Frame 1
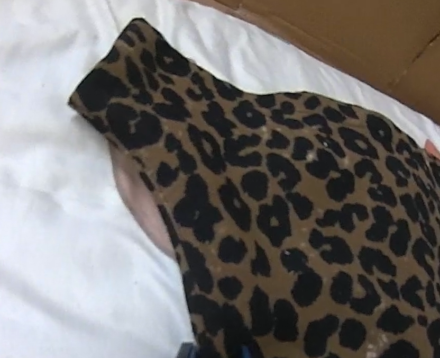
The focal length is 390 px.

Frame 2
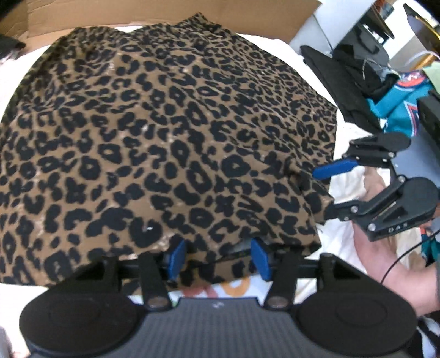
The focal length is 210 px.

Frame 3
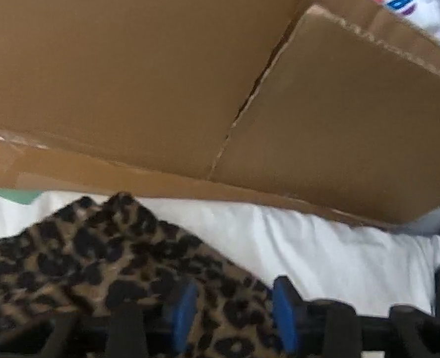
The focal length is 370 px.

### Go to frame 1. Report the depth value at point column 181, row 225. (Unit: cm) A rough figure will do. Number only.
17

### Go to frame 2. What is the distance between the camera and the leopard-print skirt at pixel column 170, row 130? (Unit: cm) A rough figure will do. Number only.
20

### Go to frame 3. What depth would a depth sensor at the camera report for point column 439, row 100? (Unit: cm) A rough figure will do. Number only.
19

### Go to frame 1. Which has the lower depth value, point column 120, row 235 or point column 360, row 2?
point column 120, row 235

